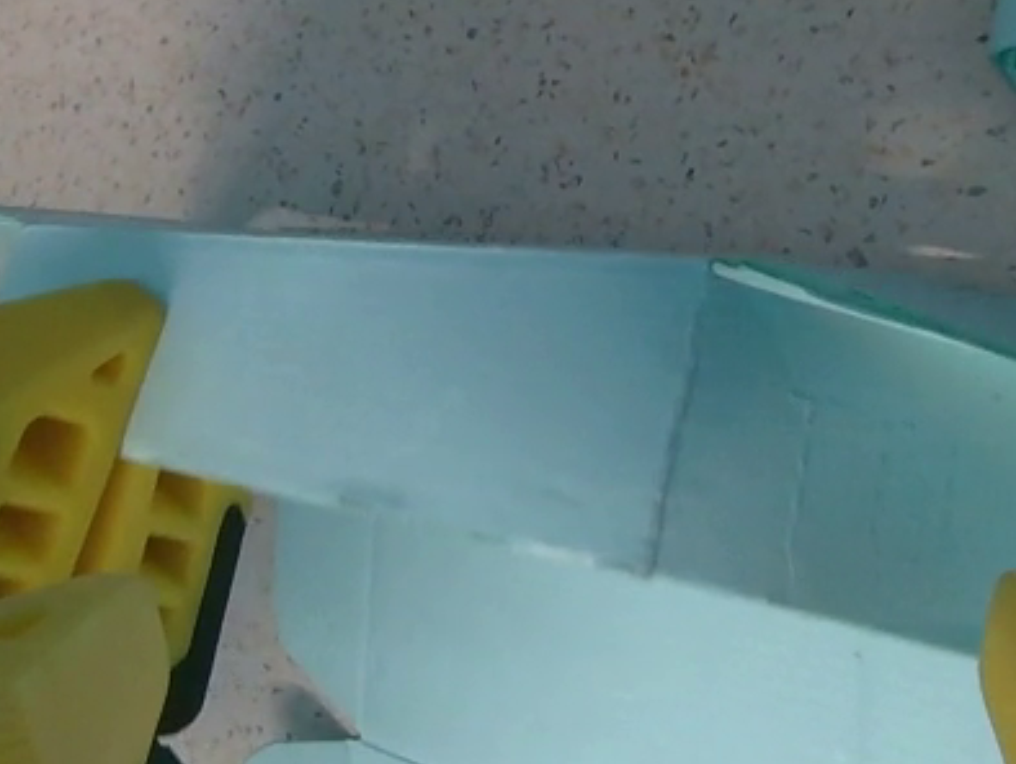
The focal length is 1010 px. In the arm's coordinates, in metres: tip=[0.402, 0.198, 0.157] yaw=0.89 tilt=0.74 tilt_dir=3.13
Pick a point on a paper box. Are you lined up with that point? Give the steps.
Paper box: pixel (645, 532)
Where the gripper would land if it went straight down: (665, 577)
Offset right in the picture ≈ -0.002 m
Offset up in the picture ≈ 0.005 m
Picture right, in the arm's axes = (cos(yaw), sin(yaw)) = (cos(0.89), sin(0.89)) = (0.629, 0.777)
Picture up, in the arm's axes = (-sin(yaw), cos(yaw)) = (-0.777, 0.629)
Move = offset right × picture right + offset up × picture up = -0.002 × (0.629, 0.777) + 0.005 × (-0.777, 0.629) = (-0.005, 0.002) m
Target = tip + move = (0.402, 0.198) + (-0.005, 0.002) = (0.397, 0.200) m
Distance to move = √((-0.005)² + 0.002²) = 0.005 m
Lined up (within 0.02 m)? 0.005 < 0.02, so yes
